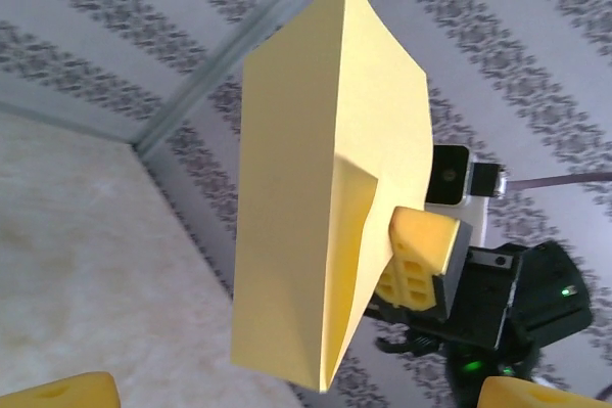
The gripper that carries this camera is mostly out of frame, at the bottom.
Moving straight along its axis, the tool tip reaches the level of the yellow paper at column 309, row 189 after 8.6 cm.
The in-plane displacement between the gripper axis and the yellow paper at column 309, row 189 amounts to 0.4 cm right and 2.2 cm up.
